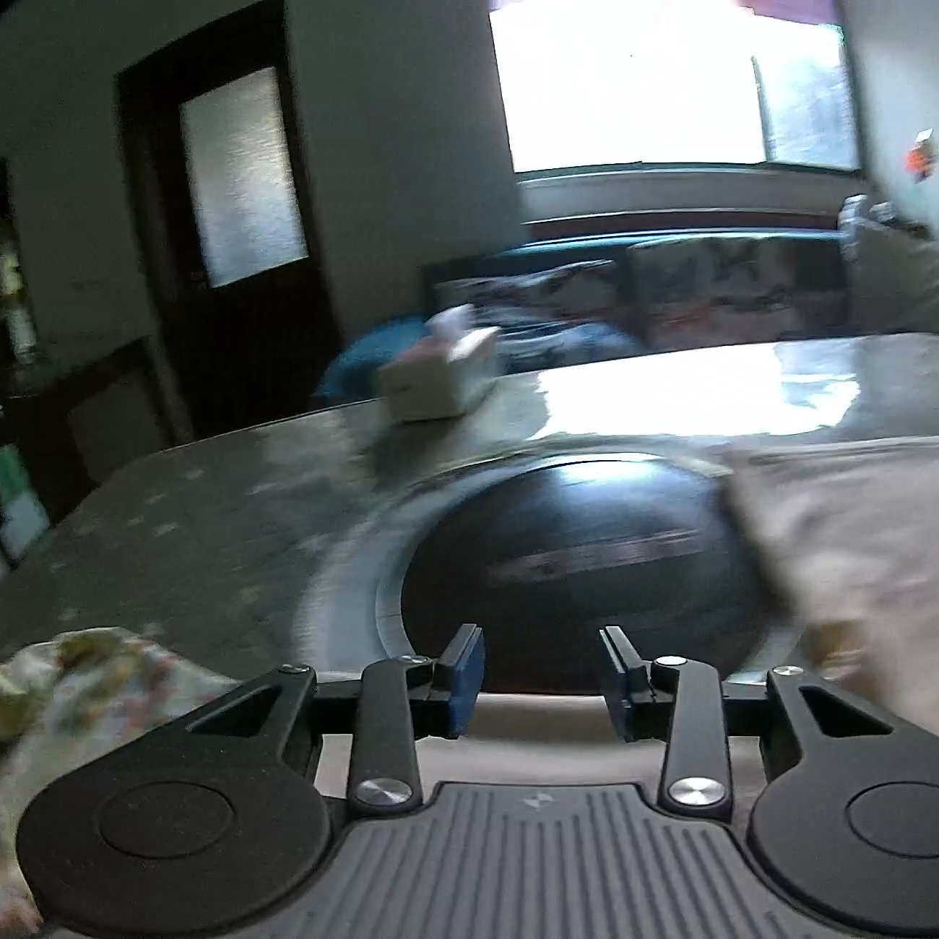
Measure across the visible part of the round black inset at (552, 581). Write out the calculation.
Real size ~ 19.3 cm
Edges: (402, 604), (751, 552)
Apparent size = sqrt((751 - 402)**2 + (604 - 552)**2) = 353 px
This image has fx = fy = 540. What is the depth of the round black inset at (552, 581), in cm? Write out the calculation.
Depth = focal length * real size / apparent size = 540 * 19.3 / 353 = 29.5 cm
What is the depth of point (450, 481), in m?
0.39
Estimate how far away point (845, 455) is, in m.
0.33
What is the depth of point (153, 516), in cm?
41.8
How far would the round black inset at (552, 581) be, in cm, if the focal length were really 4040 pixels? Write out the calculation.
Depth = focal length * real size / apparent size = 4040 * 19.3 / 353 = 220.9 cm
